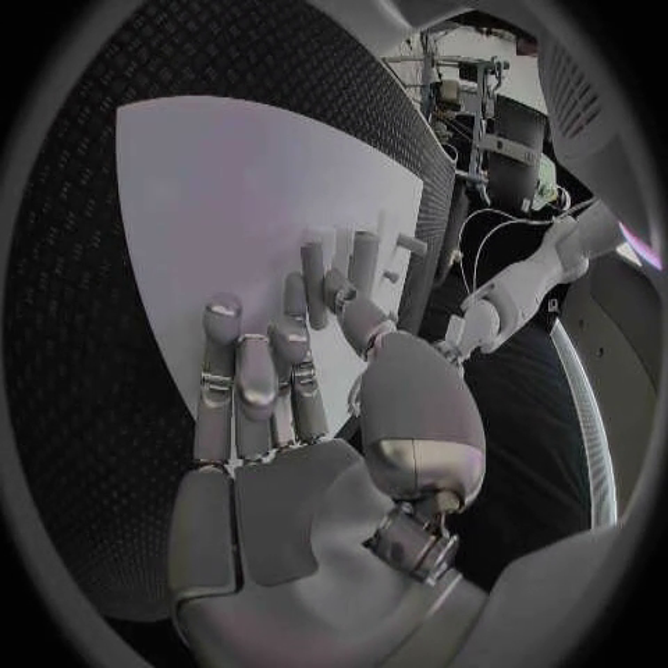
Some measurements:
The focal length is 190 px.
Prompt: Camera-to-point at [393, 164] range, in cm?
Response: roughly 18.6 cm

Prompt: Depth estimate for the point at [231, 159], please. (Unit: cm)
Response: roughly 7.6 cm

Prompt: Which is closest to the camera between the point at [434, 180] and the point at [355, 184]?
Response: the point at [355, 184]

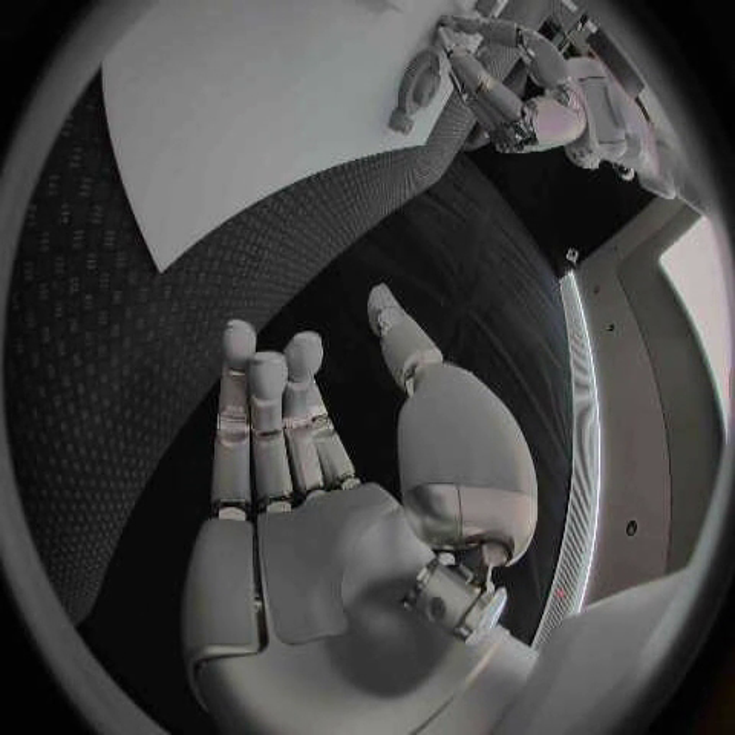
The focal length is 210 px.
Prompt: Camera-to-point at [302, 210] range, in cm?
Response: roughly 16.2 cm

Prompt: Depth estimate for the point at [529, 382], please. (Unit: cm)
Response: roughly 89.3 cm

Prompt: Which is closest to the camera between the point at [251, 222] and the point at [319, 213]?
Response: the point at [251, 222]

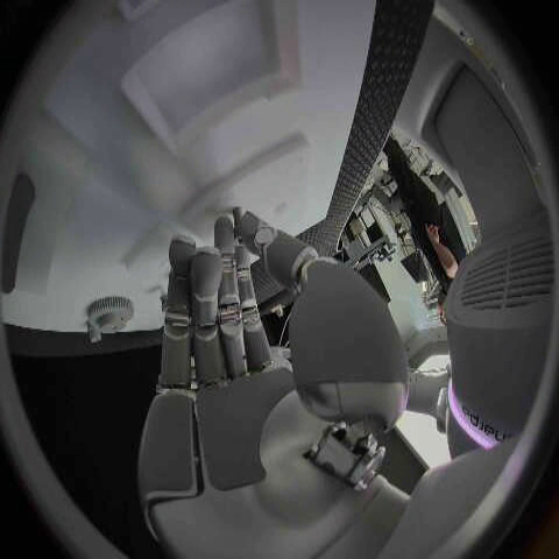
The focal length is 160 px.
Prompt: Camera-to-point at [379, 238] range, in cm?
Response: roughly 129.2 cm

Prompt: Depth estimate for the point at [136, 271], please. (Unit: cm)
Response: roughly 11.7 cm

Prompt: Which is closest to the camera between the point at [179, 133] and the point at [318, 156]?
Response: the point at [179, 133]

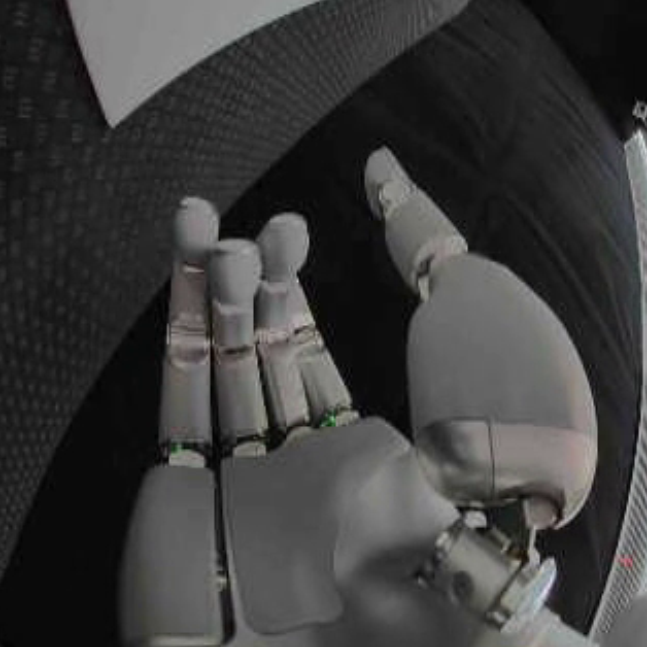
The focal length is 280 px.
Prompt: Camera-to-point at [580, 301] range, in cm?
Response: roughly 75.4 cm

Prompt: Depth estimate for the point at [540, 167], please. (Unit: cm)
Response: roughly 82.2 cm

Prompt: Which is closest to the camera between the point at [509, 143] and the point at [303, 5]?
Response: the point at [303, 5]

